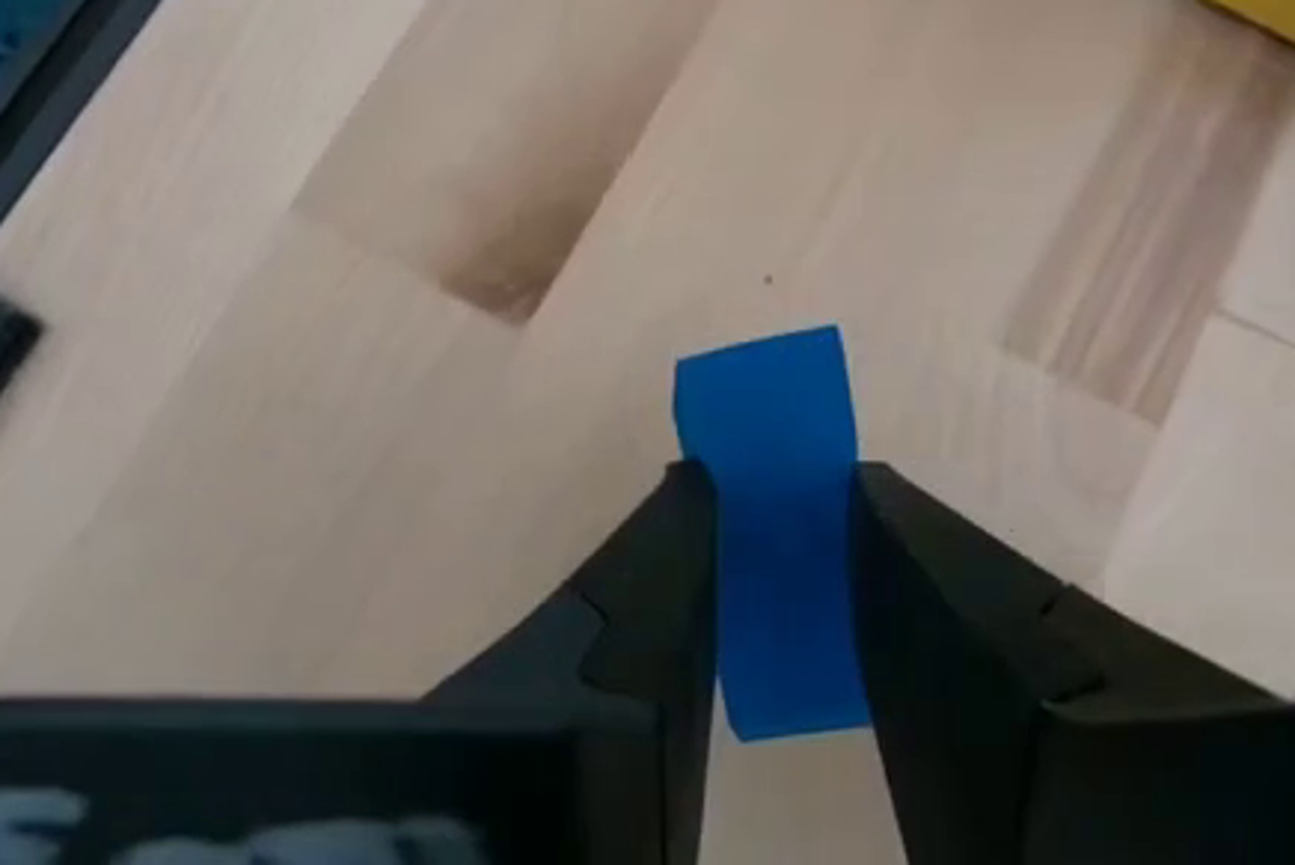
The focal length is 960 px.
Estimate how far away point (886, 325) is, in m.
0.15
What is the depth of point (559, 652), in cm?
6.4
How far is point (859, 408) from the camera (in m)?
0.15
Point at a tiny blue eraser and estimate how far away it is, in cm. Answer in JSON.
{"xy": [767, 414], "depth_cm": 10.4}
